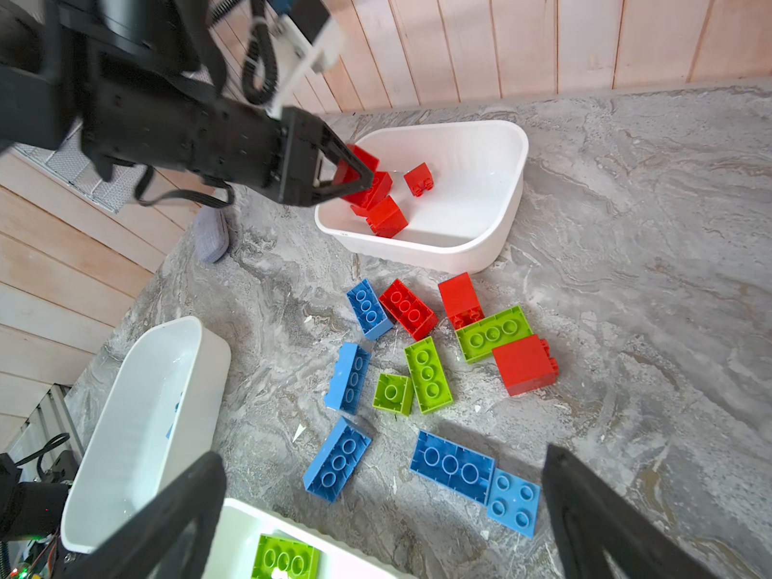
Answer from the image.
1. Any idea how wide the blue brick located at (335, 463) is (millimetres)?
39mm
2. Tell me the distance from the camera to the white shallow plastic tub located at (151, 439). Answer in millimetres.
460mm
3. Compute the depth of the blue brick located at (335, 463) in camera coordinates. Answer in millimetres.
304mm
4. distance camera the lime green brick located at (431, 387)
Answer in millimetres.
309mm
